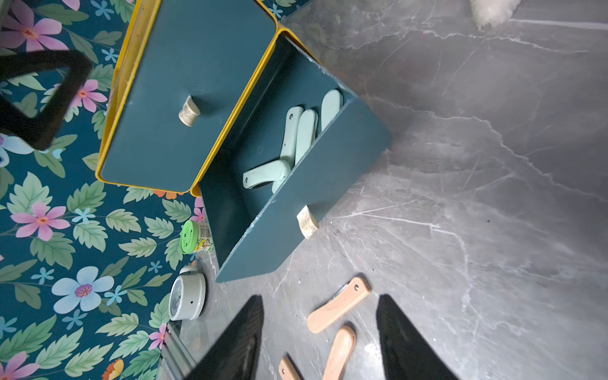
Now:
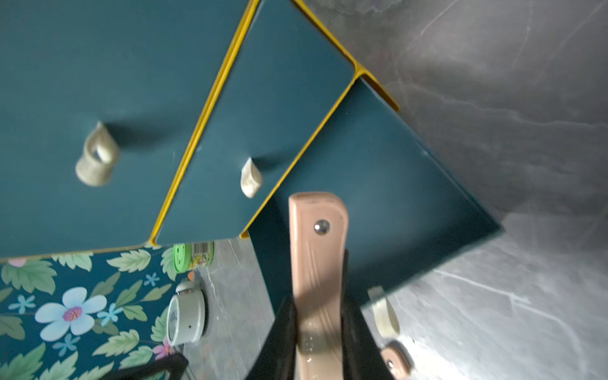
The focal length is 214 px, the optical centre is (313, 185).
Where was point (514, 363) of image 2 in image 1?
[431, 267]
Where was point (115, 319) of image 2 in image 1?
[119, 300]
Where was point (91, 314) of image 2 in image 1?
[99, 293]
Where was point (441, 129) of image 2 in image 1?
[392, 125]
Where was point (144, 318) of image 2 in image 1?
[145, 303]
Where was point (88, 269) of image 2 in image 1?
[102, 250]
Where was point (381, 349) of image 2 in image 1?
[351, 279]
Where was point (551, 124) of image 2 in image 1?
[451, 118]
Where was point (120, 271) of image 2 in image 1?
[128, 255]
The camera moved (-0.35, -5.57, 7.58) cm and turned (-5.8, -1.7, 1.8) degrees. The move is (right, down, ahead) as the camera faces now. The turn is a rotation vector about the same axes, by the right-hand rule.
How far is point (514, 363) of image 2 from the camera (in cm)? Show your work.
Match in image 1: (431, 267)
Lens distortion: small, but non-square pixels can throw off triangulation
Depth by eye ≈ 13.5 cm
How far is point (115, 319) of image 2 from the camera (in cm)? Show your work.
Match in image 1: (119, 300)
Lens distortion: small, but non-square pixels can throw off triangulation
Depth by eye ≈ 45.9 cm
